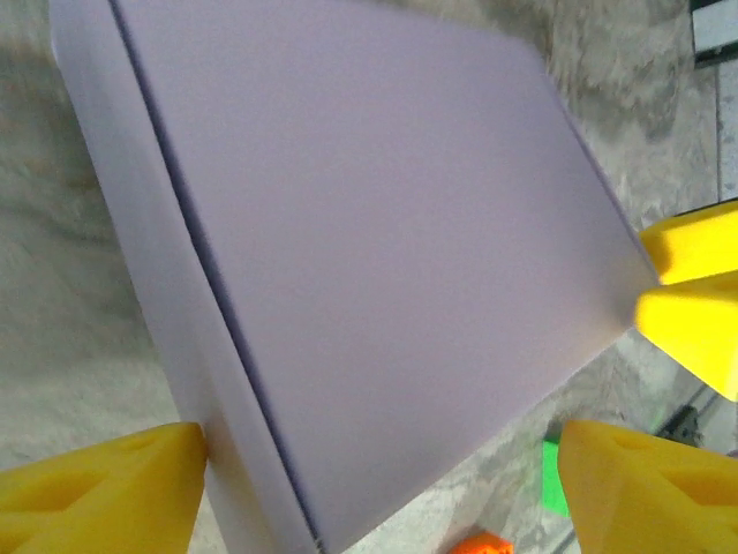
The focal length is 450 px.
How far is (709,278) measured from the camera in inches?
5.94

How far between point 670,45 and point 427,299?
1.642 ft

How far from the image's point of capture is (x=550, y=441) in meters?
0.315

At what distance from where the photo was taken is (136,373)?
149 mm

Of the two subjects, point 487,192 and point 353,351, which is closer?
point 353,351

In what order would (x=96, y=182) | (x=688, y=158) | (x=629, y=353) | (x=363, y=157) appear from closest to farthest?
(x=363, y=157)
(x=96, y=182)
(x=629, y=353)
(x=688, y=158)

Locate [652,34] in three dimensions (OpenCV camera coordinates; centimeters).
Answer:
(25.8, -22.6, 41.6)

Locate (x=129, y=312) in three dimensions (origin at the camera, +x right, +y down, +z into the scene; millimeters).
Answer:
(-80, 11, 147)

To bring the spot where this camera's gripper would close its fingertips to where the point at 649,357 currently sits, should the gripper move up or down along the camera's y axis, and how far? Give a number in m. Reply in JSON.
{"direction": "down", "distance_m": 0.042}

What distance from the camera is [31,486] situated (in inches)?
2.65

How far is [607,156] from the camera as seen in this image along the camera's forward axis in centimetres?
36.5

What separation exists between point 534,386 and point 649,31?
441 millimetres

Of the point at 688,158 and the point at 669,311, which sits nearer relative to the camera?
the point at 669,311

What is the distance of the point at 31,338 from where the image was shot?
13.1 centimetres

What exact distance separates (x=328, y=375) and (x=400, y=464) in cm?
2.3

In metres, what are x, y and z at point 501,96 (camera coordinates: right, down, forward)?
(0.048, -0.068, 0.170)

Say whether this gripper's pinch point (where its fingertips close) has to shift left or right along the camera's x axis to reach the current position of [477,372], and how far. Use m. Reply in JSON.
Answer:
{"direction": "right", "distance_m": 0.024}

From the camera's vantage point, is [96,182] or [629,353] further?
[629,353]

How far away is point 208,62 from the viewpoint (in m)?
0.094

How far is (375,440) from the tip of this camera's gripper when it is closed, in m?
0.008

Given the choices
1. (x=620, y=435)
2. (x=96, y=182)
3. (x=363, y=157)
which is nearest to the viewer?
(x=620, y=435)

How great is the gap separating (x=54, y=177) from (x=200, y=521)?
0.127m

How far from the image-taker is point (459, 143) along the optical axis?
141 mm

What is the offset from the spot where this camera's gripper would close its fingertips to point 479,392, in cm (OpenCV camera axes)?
(2.3, -0.8, 1.4)

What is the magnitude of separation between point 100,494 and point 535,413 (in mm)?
292

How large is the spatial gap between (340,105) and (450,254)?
47 millimetres

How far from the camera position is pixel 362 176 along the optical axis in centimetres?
11.0
